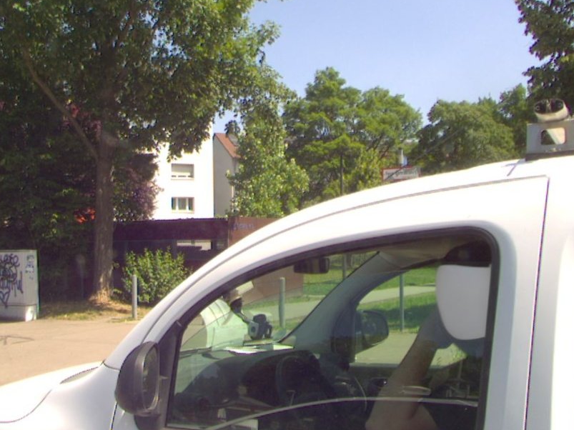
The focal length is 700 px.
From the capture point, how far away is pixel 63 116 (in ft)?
52.9

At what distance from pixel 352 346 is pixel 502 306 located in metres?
1.72

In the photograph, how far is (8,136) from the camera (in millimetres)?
14935

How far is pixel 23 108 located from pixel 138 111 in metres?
2.88

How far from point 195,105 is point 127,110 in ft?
5.70

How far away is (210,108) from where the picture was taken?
1702 centimetres

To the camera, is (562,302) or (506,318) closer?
(562,302)

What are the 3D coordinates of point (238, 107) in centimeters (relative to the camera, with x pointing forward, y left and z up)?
(1927, 140, 280)

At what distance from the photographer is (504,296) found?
1720 millimetres

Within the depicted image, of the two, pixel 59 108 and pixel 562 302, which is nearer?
pixel 562 302

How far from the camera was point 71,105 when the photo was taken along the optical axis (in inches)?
617

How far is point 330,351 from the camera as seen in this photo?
3.37 metres

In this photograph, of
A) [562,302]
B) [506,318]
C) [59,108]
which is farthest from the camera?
[59,108]

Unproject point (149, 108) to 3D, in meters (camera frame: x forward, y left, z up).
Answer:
(16.09, 3.22, 2.37)

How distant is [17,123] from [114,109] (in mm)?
2244

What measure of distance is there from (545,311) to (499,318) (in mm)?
260

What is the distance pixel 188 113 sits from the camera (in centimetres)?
1631

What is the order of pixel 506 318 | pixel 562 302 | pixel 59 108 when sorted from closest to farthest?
pixel 562 302, pixel 506 318, pixel 59 108

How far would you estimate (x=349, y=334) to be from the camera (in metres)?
3.40

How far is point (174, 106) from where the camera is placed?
1598cm

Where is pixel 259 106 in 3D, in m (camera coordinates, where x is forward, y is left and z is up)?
(18.03, 0.78, 2.63)

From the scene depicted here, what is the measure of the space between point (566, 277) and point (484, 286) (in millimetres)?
239
